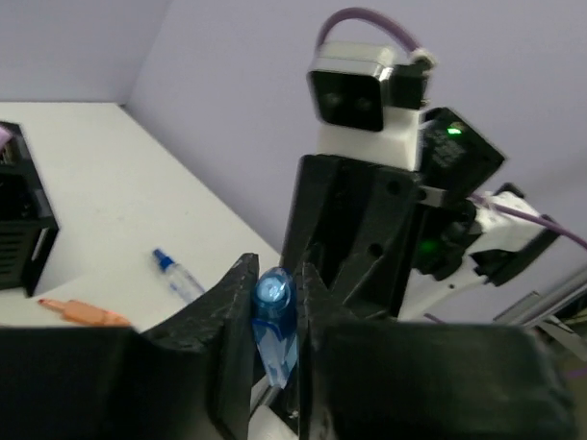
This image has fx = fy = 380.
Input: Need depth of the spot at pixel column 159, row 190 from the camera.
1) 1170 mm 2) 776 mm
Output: 2) 776 mm
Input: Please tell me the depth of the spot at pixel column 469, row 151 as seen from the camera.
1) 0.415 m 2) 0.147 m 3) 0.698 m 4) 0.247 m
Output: 4) 0.247 m
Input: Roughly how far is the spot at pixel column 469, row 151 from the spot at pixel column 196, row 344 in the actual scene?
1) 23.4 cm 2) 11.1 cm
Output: 1) 23.4 cm
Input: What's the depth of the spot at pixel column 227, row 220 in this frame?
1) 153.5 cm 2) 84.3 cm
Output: 2) 84.3 cm
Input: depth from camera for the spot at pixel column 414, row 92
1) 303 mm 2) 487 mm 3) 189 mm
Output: 3) 189 mm
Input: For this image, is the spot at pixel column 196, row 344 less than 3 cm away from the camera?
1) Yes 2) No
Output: 2) No
